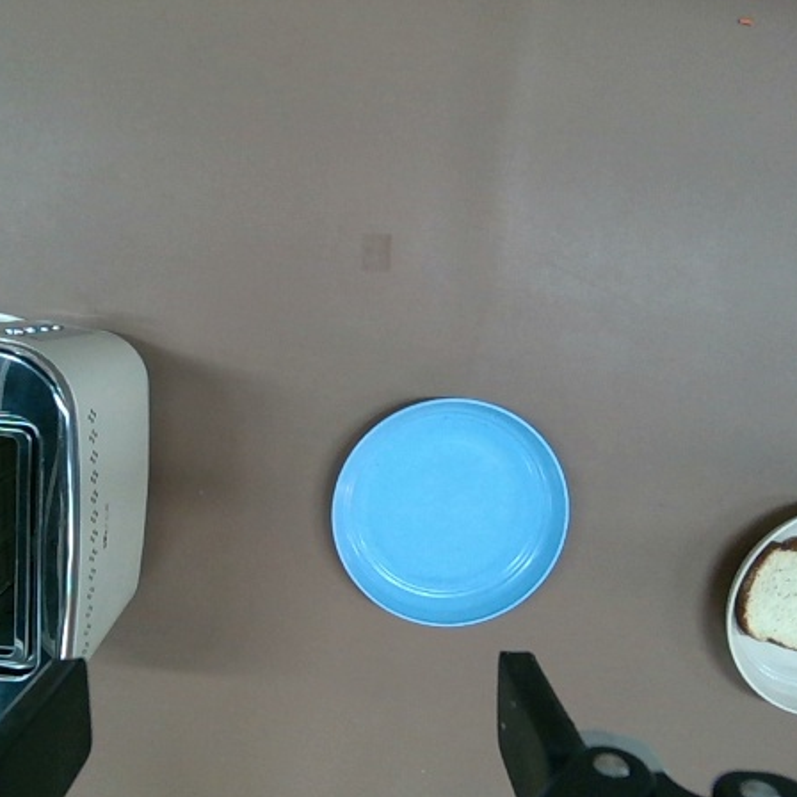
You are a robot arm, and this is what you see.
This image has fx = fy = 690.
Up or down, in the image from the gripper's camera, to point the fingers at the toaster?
up
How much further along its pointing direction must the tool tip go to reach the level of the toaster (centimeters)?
about 23.8cm
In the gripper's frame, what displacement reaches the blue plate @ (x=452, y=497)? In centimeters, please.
10.4cm right, 5.4cm down, 42.5cm forward
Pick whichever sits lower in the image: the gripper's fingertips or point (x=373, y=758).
point (x=373, y=758)
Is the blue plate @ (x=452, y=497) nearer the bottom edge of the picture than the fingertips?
no
